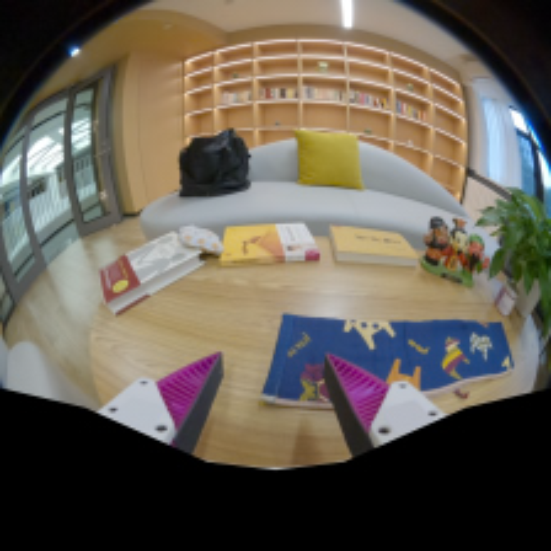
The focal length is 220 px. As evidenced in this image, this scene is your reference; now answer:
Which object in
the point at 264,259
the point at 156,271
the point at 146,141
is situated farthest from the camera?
the point at 146,141

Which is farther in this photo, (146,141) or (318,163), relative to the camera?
(146,141)

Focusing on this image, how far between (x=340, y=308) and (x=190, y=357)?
23.6 cm

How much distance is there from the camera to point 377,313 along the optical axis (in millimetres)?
318

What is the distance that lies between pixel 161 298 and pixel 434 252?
22.80 inches

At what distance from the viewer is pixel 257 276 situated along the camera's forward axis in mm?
396

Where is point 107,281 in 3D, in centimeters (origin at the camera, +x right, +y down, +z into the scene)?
(-32.9, 1.4, 32.2)

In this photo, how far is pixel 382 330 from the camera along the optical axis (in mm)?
282

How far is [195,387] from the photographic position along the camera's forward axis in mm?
104

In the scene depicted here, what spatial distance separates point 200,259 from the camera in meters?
0.445

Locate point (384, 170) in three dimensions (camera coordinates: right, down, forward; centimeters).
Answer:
(70.5, -67.1, 114.2)

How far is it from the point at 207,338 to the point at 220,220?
61.5 cm

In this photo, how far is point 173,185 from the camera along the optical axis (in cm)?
235.4

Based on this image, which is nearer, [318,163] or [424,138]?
[318,163]

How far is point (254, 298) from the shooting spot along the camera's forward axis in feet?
1.145

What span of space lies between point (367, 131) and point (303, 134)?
5.317ft

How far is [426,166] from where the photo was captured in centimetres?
198.0

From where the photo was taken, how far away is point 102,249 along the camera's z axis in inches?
55.26

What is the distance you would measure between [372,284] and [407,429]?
1.155 ft

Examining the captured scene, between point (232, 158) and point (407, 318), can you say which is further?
point (232, 158)

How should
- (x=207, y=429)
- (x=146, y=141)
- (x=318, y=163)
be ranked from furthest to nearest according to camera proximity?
(x=146, y=141) > (x=318, y=163) > (x=207, y=429)

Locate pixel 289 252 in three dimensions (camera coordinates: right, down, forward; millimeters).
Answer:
(27, -46, 433)

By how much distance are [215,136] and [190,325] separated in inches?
36.92
